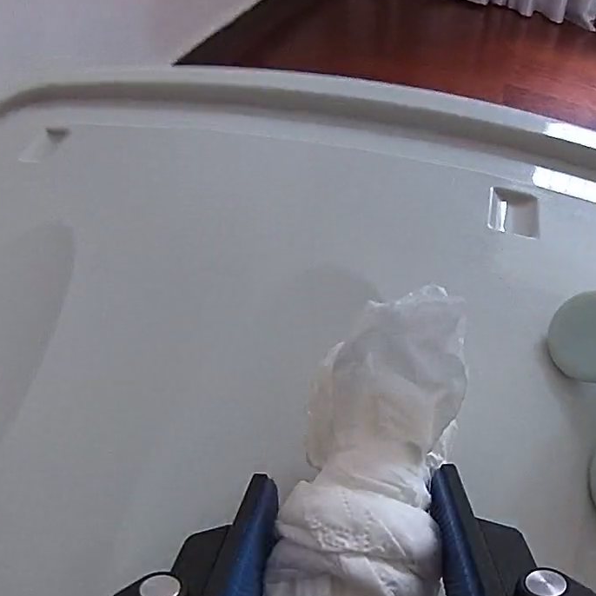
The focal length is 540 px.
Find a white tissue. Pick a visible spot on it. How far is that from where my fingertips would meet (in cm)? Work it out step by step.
Where the fingertips would meet: at (359, 504), depth ≈ 12.9 cm
White tissue: at (352, 564), depth ≈ 9.2 cm
Forward = object depth − fingertip depth = 9.2 − 12.9 = -3.7 cm
Right of the fingertips ≈ -0.2 cm
Down from the fingertips ≈ 0.1 cm
Straight-line distance = √(forward² + right² + down²) = √((-3.7)² + (-0.2)² + 0.1²) = 3.7 cm
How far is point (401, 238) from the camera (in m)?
0.191
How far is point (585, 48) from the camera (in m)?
1.300
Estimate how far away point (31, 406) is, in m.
0.143
